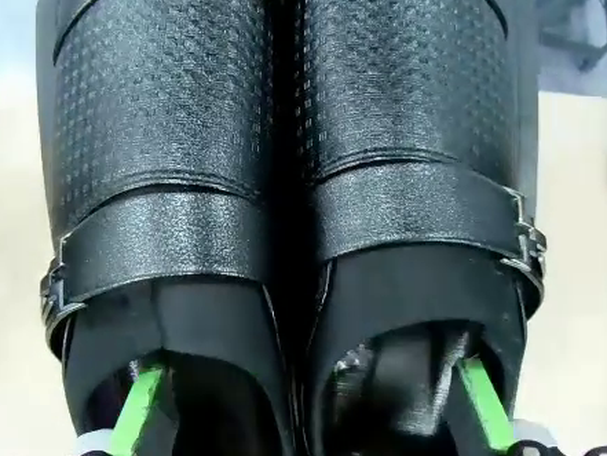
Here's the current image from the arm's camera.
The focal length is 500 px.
The depth of the spot at [468, 53] is 137 millimetres.
The range from the camera to the spot at [110, 117] is 128 millimetres.
The spot at [358, 223] sits 119 millimetres from the camera.
From the camera's viewpoint, the closer of the spot at [394, 88] and the spot at [110, 444] is the spot at [110, 444].
Between the spot at [196, 197] and the spot at [394, 88], the distance is 59 millimetres.
The distance between the lens and the spot at [463, 398] is 116 millimetres.
Taking depth into account, the spot at [468, 53] and the spot at [110, 444] are 141 millimetres apart.
